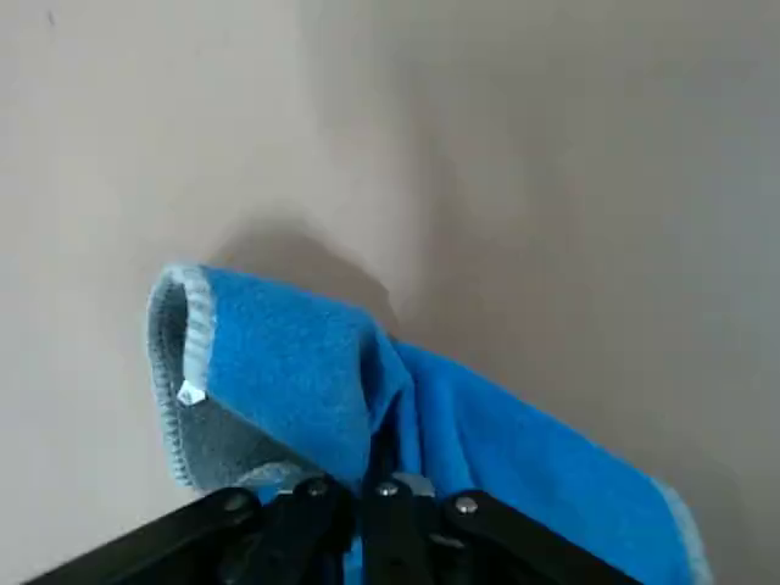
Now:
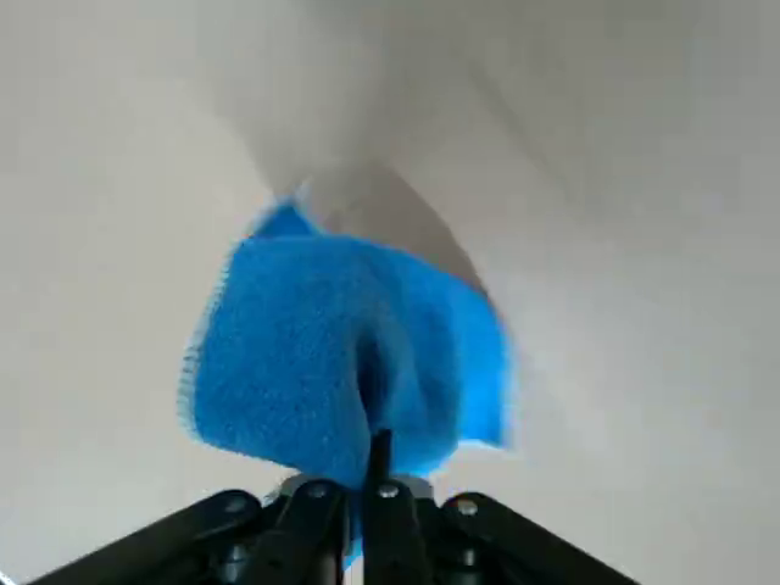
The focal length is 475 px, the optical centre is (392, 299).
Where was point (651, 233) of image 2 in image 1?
out of view
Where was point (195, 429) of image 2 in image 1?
moved
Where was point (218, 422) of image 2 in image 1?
moved
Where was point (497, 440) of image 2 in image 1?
out of view
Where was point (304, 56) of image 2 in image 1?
out of view
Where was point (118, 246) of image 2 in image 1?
out of view
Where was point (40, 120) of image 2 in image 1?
out of view
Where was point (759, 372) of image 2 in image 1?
out of view
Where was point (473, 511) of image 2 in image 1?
on the gripper
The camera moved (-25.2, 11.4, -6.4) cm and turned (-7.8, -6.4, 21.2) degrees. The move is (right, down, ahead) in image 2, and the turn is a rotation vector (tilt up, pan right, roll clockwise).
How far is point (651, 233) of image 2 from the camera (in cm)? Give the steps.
In image 1: out of view, so can't triangulate
Depth ≈ 26.0 cm
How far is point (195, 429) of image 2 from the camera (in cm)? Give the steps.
In image 1: it moved, so can't triangulate
Depth ≈ 13.9 cm
